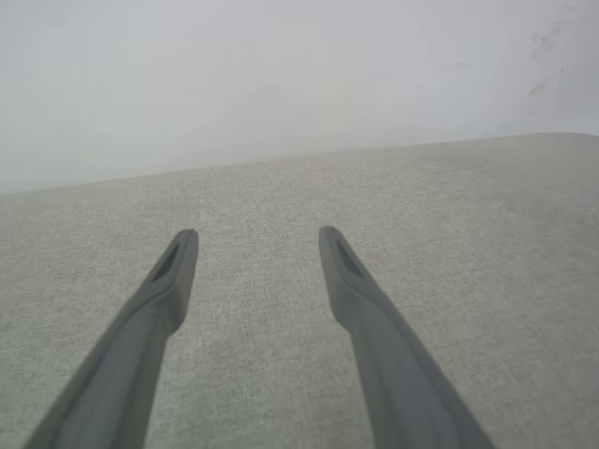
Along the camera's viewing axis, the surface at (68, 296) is 184mm out.
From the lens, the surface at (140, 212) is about 268mm away.
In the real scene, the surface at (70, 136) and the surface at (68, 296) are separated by 402mm, point to point.
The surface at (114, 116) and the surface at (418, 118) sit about 557mm from each other.
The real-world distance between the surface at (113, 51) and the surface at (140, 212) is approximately 309mm.
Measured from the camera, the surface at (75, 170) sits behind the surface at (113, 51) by 78mm.
